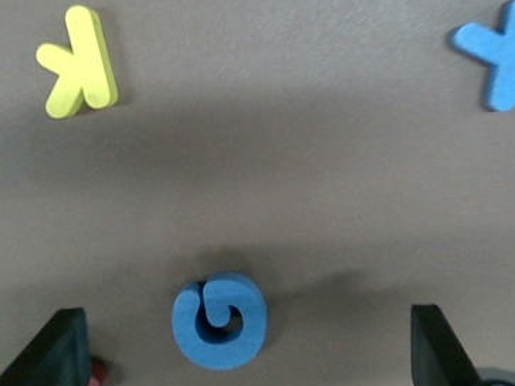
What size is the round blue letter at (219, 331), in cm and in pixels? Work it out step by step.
True size ≈ 3.2 cm
Edge pixels: (219, 274), (219, 369)
Size in pixels = 369 - 274 = 95 px
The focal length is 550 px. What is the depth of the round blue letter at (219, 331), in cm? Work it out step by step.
Distance from the camera = focal length × true size / size in pixels = 550 × 3.2 / 95 = 18.5 cm
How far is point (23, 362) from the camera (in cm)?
11.9
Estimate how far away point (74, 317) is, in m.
0.14
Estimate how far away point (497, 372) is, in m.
0.19
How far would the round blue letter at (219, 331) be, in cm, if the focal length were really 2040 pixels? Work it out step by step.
Distance from the camera = focal length × true size / size in pixels = 2040 × 3.2 / 95 = 68.7 cm
